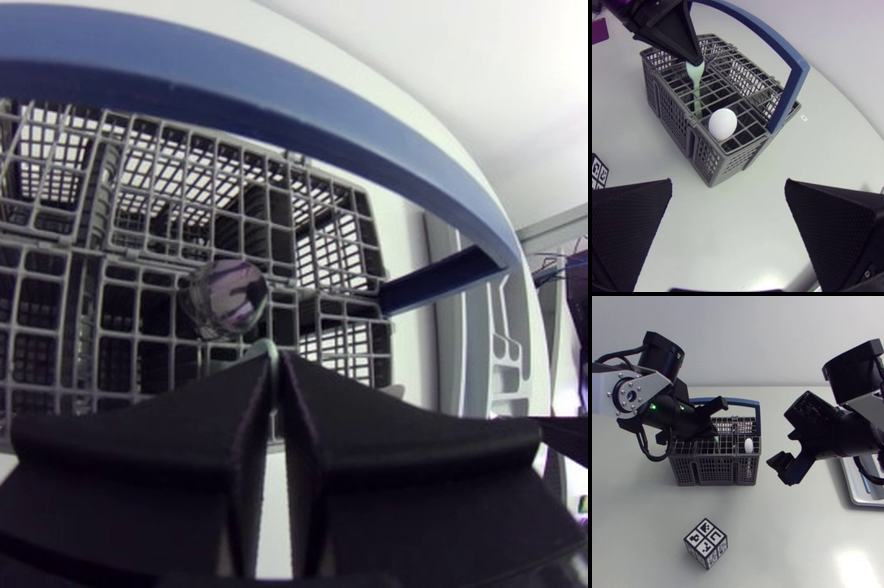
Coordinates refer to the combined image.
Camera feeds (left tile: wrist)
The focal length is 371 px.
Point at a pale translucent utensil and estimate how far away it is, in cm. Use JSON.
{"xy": [229, 301], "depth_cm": 12.1}
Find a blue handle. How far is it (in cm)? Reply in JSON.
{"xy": [257, 98], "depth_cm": 5.4}
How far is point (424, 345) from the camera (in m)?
0.414
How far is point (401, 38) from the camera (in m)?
0.532
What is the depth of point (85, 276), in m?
0.124
